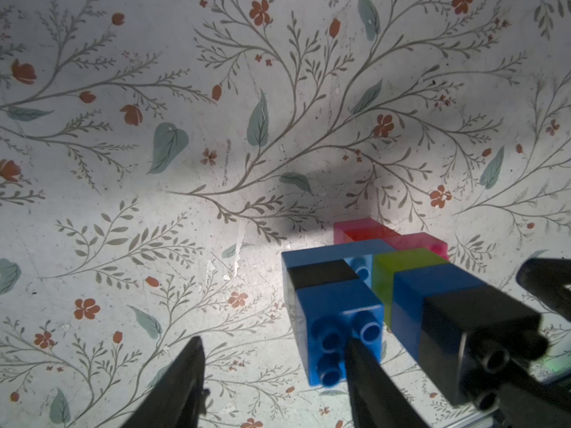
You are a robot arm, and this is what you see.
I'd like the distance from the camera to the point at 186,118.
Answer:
Roughly 15.2 centimeters.
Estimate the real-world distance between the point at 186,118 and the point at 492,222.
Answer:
Looks like 26.1 centimeters.
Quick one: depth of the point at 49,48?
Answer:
13.1 centimeters, roughly.
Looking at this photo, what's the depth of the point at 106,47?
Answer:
Around 13.6 centimeters.
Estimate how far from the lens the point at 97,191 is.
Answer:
Approximately 15.2 centimeters.
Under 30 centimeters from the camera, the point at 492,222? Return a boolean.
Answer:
true
